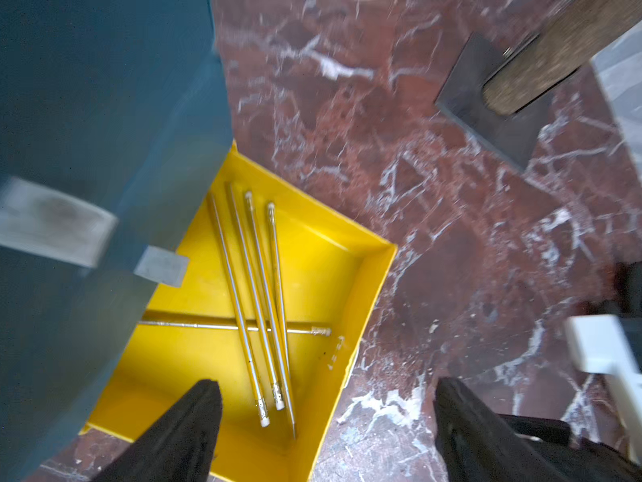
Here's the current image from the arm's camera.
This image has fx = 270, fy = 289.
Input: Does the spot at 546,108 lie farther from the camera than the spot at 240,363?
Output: Yes
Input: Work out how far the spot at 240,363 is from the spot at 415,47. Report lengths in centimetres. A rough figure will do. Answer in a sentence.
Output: The actual distance between the spot at 240,363 and the spot at 415,47 is close to 40 centimetres.
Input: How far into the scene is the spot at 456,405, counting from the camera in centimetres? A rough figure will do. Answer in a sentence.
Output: From the viewpoint of this photo, the spot at 456,405 is 8 centimetres away.
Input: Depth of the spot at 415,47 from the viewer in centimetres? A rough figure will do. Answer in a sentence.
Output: The image puts the spot at 415,47 at a depth of 35 centimetres.
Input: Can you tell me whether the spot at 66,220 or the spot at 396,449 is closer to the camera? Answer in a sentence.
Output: For the spot at 66,220 versus the spot at 396,449, closer to the camera is the spot at 66,220.
